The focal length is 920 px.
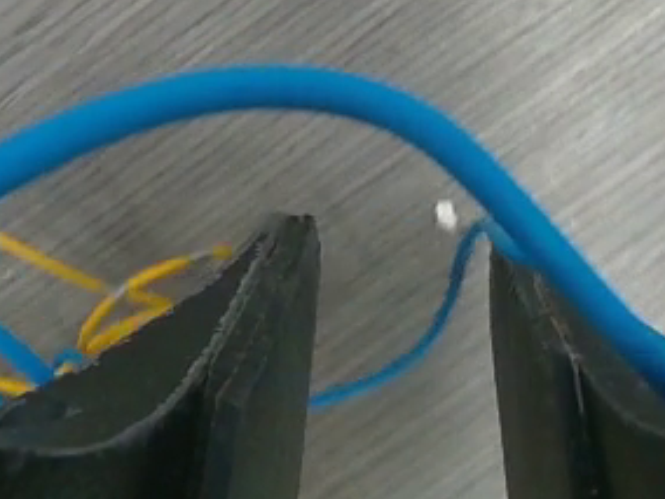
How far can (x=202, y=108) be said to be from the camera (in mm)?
155

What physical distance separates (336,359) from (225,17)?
6.4cm

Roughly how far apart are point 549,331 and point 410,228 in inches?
2.79

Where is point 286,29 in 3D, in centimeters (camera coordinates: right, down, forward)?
(-0.8, -3.9, 15.9)

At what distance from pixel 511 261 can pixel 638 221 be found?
54mm

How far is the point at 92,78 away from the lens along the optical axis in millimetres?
162

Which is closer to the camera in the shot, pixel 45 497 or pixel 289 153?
pixel 45 497

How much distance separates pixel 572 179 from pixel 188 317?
0.282 feet

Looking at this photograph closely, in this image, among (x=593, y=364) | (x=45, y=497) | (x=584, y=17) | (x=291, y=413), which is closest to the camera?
(x=45, y=497)

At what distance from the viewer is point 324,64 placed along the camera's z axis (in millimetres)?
160

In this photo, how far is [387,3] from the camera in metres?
0.158

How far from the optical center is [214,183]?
0.165 metres

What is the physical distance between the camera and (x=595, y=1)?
15.7 centimetres

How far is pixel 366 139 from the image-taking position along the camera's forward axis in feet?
0.534

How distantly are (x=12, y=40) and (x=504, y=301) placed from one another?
97 mm

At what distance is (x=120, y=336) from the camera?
0.558 ft

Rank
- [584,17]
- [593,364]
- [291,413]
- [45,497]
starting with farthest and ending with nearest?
[584,17], [291,413], [593,364], [45,497]

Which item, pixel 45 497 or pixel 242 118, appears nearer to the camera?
pixel 45 497

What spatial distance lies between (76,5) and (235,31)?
2.8 cm

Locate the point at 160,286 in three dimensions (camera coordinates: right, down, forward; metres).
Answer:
(-0.030, 0.006, 0.168)

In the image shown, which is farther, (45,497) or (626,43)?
(626,43)

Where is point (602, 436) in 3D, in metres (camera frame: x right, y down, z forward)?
(0.020, 0.014, 0.070)

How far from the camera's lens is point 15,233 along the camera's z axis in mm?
167
